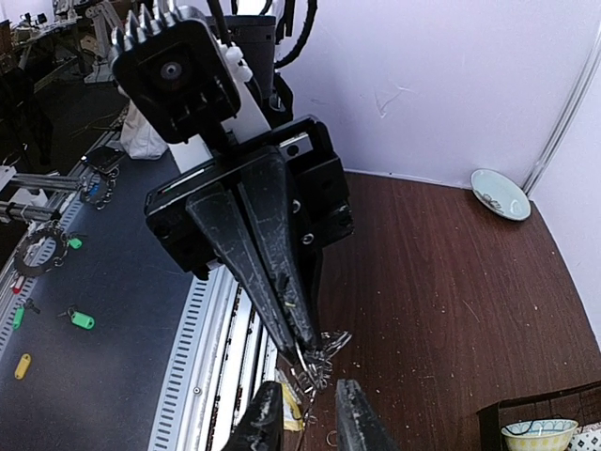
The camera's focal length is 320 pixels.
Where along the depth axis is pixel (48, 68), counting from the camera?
256.8 cm.
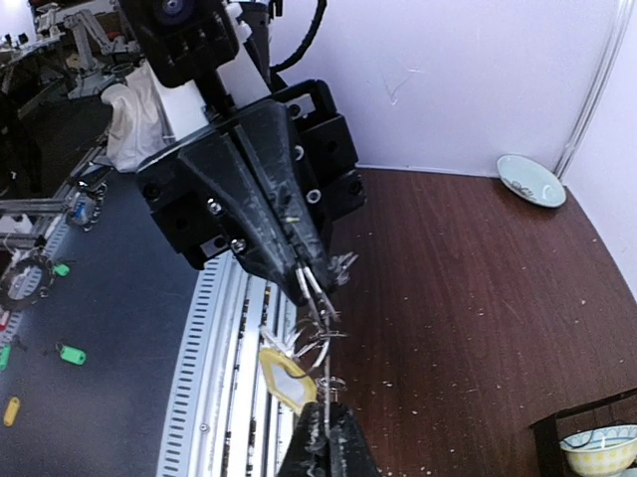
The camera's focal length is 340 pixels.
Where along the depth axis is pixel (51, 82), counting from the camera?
269.0 cm.
